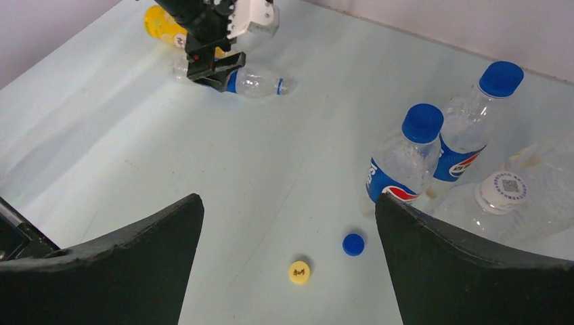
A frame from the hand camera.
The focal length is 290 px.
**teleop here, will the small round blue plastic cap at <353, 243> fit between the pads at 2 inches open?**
Yep

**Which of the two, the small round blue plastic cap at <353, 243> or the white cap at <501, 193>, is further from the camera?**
The small round blue plastic cap

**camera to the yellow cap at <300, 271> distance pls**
About 39.8 centimetres

